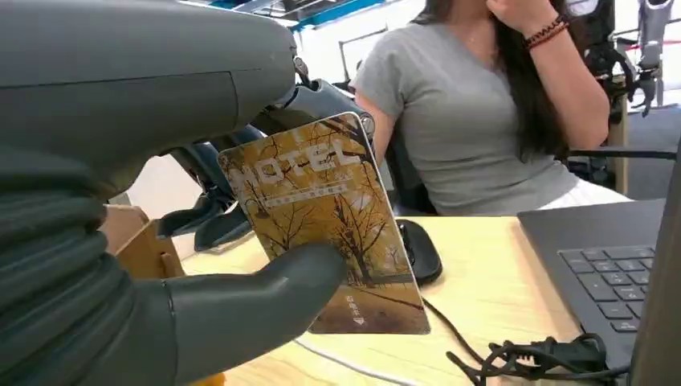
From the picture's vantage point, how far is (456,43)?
1.960ft

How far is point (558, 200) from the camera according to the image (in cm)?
61.6

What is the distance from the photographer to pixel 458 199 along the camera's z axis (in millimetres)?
632

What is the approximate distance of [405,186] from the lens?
2.291 ft

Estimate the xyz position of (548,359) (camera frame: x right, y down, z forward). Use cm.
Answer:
(10.6, 8.6, 17.8)

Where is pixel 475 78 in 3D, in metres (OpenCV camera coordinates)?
(0.219, -0.198, 0.583)

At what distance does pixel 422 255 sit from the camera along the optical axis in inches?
12.03

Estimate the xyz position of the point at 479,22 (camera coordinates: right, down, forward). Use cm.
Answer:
(22.9, -29.6, 58.5)

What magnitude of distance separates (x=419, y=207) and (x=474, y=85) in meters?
0.254

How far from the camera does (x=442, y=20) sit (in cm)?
60.9

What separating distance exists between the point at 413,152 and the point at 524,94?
8.22 inches

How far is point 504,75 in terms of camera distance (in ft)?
1.936

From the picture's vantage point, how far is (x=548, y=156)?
24.38 inches

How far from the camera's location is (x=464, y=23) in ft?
1.948
